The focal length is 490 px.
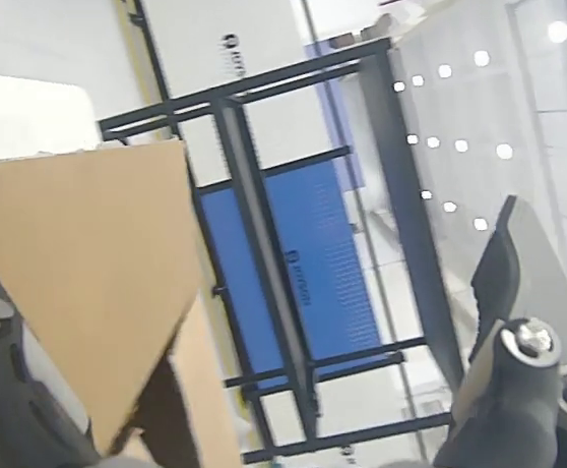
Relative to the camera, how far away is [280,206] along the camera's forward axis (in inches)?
124.51

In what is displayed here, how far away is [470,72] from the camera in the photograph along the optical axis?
238.57 inches

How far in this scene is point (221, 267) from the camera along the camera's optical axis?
10.803ft

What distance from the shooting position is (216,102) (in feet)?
3.009

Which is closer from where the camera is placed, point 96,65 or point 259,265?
point 259,265

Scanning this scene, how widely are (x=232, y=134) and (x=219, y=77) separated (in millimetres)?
2163

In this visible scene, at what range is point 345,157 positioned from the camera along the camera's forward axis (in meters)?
3.075

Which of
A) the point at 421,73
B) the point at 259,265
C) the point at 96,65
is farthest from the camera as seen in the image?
the point at 421,73

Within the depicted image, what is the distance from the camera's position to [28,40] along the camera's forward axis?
1736mm

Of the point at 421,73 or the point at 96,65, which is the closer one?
the point at 96,65

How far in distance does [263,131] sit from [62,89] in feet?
8.288

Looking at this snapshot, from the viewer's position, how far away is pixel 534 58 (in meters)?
5.169

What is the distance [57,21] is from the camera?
198.7 centimetres

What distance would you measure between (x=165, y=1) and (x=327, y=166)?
1.450m

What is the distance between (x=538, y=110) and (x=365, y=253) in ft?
11.179

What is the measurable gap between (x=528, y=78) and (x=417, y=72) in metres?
1.735

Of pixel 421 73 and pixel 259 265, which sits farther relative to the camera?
pixel 421 73

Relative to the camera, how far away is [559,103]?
5.110 meters

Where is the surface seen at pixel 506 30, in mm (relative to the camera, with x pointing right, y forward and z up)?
(2539, 5326, 2300)

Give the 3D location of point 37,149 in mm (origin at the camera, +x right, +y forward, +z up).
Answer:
(-257, 490, 87)

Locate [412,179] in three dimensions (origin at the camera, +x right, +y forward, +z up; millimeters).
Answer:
(252, 959, 107)

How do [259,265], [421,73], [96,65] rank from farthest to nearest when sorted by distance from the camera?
[421,73], [96,65], [259,265]

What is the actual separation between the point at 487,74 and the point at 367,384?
428.3 centimetres
